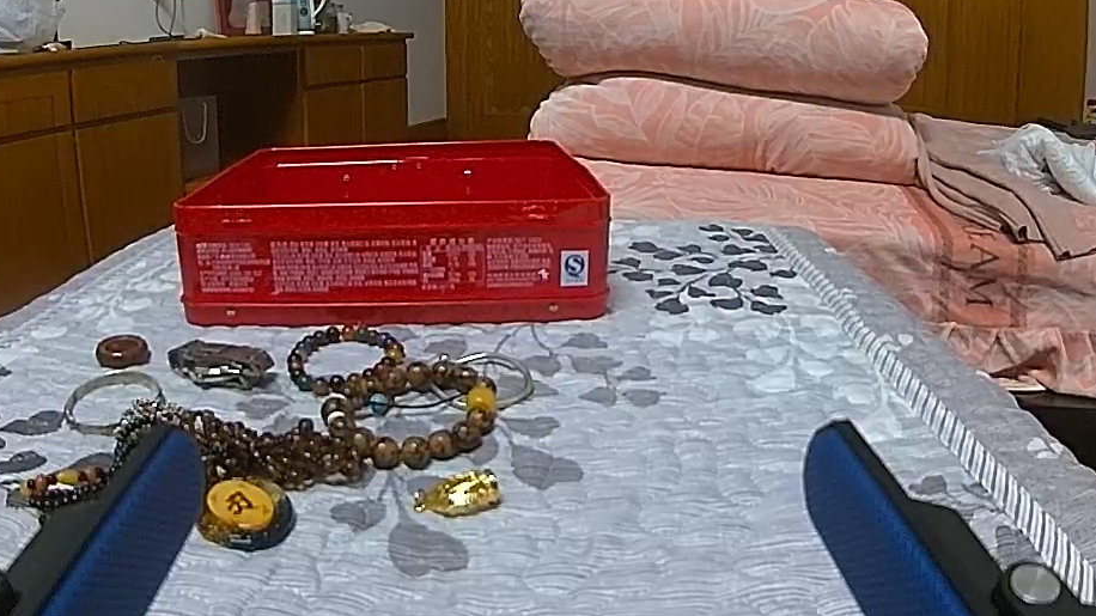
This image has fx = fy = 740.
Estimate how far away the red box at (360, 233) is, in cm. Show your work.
True size ≈ 23.6 cm
Edges: (177, 237), (607, 229)
Size in the image = √((607 − 177)² + (237 − 229)²) = 430 px
Distance = focal length × true size ÷ size in the image = 740 × 23.6 ÷ 430 = 40.6 cm
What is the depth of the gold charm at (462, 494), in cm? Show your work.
True size ≈ 3.0 cm
Edges: (414, 507), (498, 486)
Size in the image = √((498 − 414)² + (507 − 486)²) = 87 px
Distance = focal length × true size ÷ size in the image = 740 × 3.0 ÷ 87 = 25.5 cm
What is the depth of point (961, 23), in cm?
283.3
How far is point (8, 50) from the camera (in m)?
1.459
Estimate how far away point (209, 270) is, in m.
0.382
